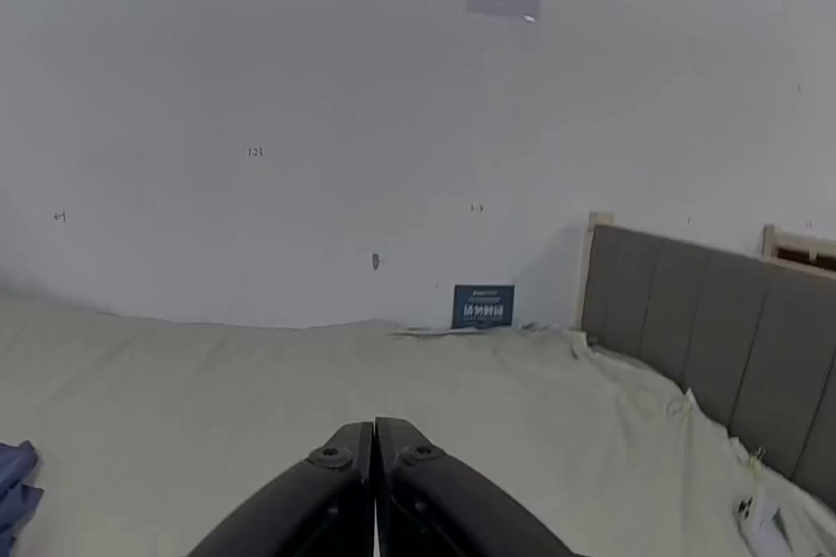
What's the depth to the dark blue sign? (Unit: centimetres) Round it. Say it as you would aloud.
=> one hundred twenty-five centimetres
